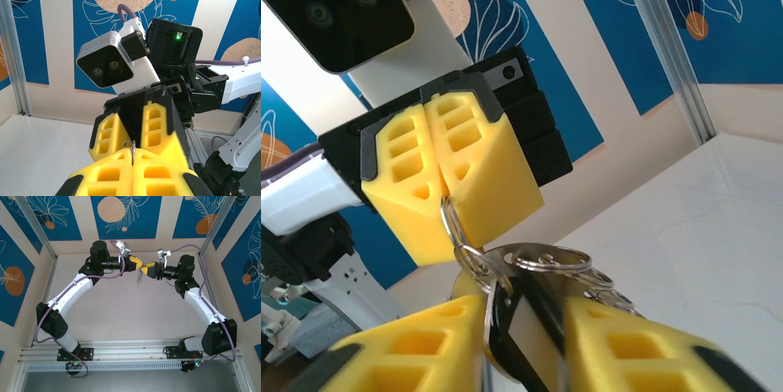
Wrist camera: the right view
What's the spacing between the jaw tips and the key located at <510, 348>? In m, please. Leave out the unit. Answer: 0.015
